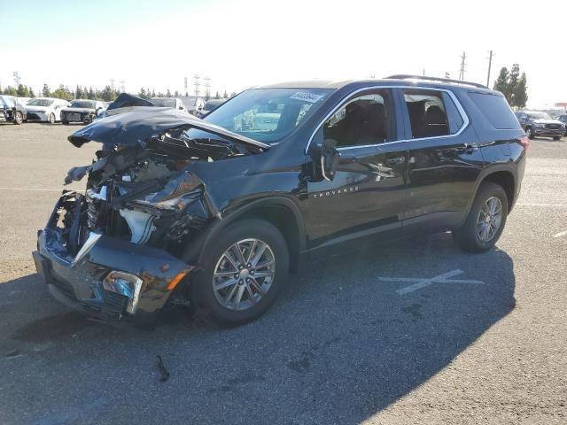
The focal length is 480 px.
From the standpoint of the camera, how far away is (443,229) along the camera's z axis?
5305mm

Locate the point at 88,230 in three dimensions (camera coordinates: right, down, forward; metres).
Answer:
(-1.54, 0.14, 3.81)

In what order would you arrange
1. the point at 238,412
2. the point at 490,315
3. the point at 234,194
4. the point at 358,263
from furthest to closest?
the point at 358,263, the point at 490,315, the point at 234,194, the point at 238,412

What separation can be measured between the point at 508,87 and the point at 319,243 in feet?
240

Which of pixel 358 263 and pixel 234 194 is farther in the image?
pixel 358 263

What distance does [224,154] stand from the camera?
3.65 m

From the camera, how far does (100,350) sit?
3361 mm

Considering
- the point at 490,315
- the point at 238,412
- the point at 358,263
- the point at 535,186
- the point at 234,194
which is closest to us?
the point at 238,412

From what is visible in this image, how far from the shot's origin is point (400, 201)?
4.63 meters

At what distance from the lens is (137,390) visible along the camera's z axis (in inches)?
115

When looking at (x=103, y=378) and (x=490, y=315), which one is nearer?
(x=103, y=378)

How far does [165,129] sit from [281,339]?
173cm

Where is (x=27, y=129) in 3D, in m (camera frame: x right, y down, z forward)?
(-12.83, -4.14, 24.22)

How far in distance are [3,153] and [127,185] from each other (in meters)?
12.3

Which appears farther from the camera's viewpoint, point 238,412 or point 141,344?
point 141,344

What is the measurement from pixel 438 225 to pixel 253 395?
3.08 m

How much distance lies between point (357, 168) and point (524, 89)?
7305 centimetres

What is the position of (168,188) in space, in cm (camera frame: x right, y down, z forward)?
(-78, -17, 331)

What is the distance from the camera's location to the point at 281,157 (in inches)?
149

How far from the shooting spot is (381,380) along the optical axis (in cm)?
312

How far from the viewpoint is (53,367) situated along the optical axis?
314cm

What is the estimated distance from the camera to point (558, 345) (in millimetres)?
3654

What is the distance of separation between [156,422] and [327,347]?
1.34 meters
